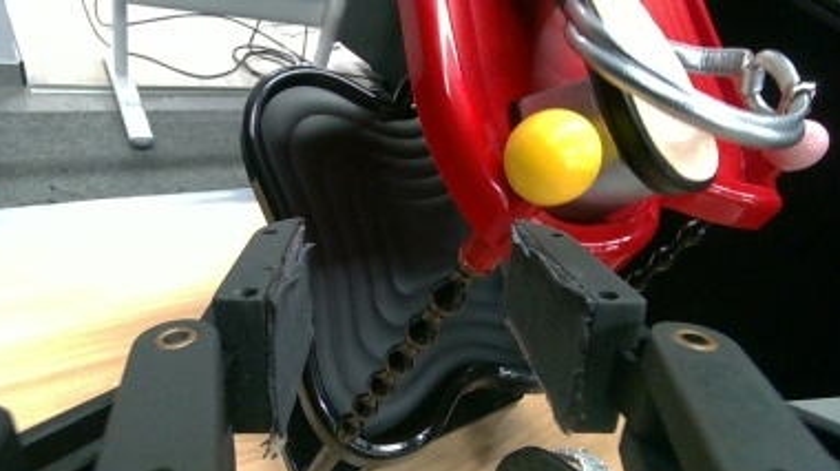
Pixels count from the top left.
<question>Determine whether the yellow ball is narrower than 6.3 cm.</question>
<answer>yes</answer>
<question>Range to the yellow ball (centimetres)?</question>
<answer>15.2</answer>
